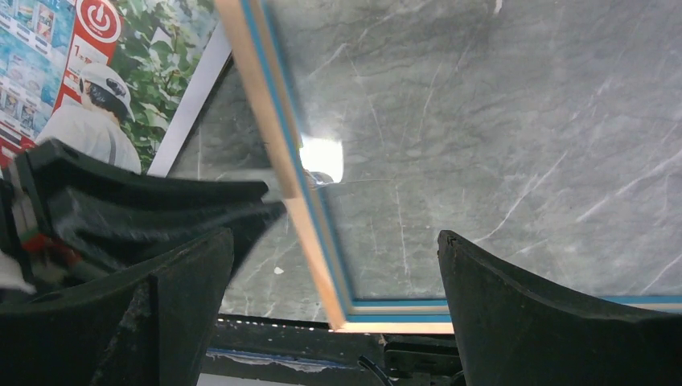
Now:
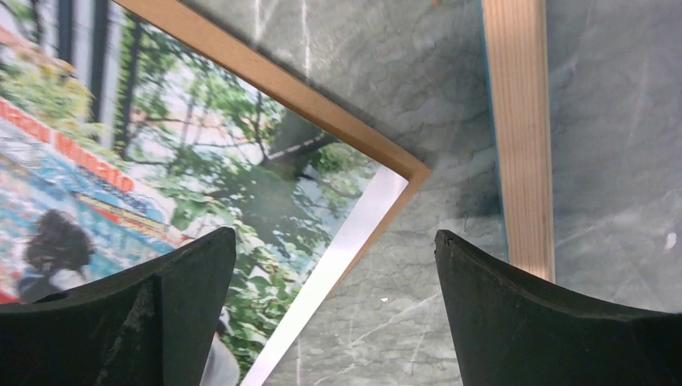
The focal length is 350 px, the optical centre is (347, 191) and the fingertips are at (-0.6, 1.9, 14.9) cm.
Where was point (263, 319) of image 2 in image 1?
[165, 97]
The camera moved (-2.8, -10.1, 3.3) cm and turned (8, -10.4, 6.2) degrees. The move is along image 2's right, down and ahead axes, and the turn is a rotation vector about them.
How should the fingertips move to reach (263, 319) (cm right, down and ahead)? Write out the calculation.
Same point in image 1: (165, 97)
Lens distortion: small
Corrected for the turn = (165, 97) rotated by (-8, 10.4, -6.2) degrees = (237, 168)
Shift in y = 168 − 319 = -151 px
Pixels from centre = 168 − 191 = -23 px
Depth = (focal length × move down − pixels from centre × move ahead) ÷ shift = (350 × (-10.1) − (-23) × 3.3) ÷ (-151) = (-3535 − (-75.9)) ÷ (-151) = -3459.1 ÷ (-151) = 22.9 cm
Right of the camera = (x − centre x) × depth ÷ focal length = (263 − 347) × 22.9 ÷ 350 = -5.5 cm
Down from the camera = (y − centre y) × depth ÷ focal length = (319 − 191) × 22.9 ÷ 350 = 8.4 cm
Offset = (right, down, depth) − fingertips = (-5.5, 8.4, 22.9) − (-0.6, 1.9, 14.9) = (-4.9, 6.5, 8.0) cm
Between the fingers? no
